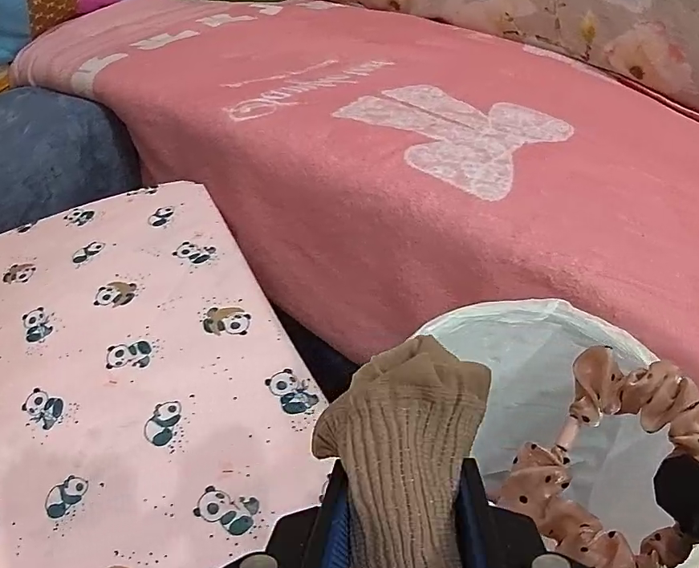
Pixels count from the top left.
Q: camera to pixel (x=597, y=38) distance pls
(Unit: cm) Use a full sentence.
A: Pixel (x=597, y=38) has a depth from the camera of 79.0 cm.
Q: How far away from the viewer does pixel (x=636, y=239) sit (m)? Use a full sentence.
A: Pixel (x=636, y=239) is at a depth of 0.405 m.
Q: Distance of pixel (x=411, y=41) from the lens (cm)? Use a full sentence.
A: The range from the camera to pixel (x=411, y=41) is 79.8 cm.
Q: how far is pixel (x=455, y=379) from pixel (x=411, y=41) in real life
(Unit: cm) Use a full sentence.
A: The Euclidean distance from pixel (x=411, y=41) to pixel (x=455, y=379) measures 82.4 cm.
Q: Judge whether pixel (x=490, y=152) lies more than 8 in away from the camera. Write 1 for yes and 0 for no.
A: 1
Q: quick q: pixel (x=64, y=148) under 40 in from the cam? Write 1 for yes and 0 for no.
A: 1
